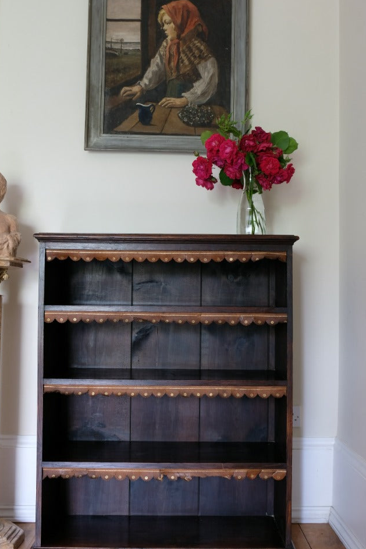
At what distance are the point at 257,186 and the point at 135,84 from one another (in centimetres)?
75

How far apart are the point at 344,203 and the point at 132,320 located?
1.08 meters

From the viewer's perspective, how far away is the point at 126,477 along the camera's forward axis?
6.39 ft

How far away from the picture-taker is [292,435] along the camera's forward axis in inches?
88.7

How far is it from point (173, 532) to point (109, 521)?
29cm

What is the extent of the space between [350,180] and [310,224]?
27 centimetres

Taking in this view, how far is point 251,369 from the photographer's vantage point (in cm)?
226

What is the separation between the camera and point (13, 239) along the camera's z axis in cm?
207

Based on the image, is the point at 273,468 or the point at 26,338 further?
the point at 26,338

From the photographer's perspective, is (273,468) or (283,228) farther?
(283,228)

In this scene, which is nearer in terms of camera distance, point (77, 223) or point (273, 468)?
point (273, 468)

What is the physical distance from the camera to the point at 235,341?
2.26 metres

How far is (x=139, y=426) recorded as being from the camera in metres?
2.26

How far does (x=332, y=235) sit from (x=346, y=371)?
61 centimetres

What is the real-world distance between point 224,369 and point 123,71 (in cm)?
141

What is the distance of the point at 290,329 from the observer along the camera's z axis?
1967 millimetres

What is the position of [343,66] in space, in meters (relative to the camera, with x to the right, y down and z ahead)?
(0.72, -0.93, 2.32)

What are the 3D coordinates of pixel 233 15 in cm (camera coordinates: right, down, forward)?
(23, -118, 238)

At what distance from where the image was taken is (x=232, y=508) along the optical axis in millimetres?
2233

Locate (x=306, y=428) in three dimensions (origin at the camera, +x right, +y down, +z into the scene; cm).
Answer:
(55, 69, 233)

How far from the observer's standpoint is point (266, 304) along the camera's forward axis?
2270 mm
